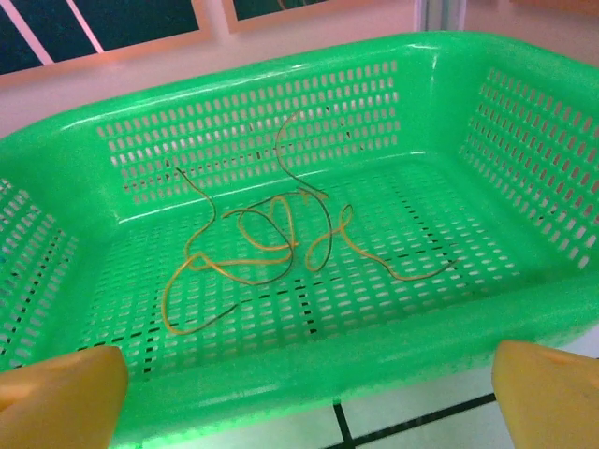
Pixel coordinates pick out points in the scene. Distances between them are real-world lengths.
The segment joining the spot at (450, 432) and the spot at (87, 37) has a length of 46.5 centimeters.
The depth at the spot at (85, 100) is 41.7 centimeters.
The 3D distance between the spot at (427, 217) and the spot at (85, 100) comes to 39.3 centimeters.
Relative to the camera, the spot at (398, 68) sits at a depth of 28.7 centimeters.
Relative to the spot at (427, 217), the spot at (87, 37) is further back by 11.7 centimeters.
In camera coordinates, the spot at (183, 290) has a depth of 25.0 centimeters.
